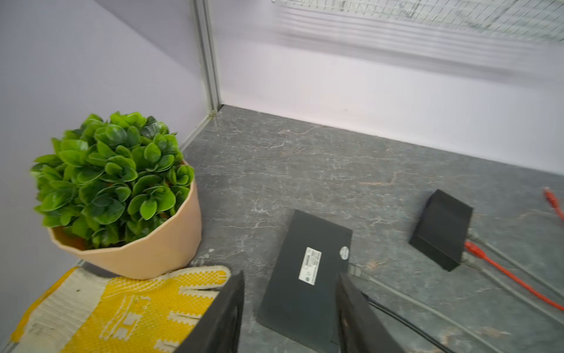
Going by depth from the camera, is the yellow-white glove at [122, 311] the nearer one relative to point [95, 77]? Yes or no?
yes
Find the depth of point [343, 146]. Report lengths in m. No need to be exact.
From the lens, point [343, 146] is about 0.52 m away.
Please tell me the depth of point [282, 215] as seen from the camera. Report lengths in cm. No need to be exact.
Seen from the camera, point [282, 215] lies at a depth of 36 cm.
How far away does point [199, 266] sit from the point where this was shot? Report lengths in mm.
Seen from the camera, point [199, 266] lies at a depth of 293 mm.
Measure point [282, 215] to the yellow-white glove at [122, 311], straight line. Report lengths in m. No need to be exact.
Point [282, 215] and the yellow-white glove at [122, 311] sit about 0.24 m from each other.
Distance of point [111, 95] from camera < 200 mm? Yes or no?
no
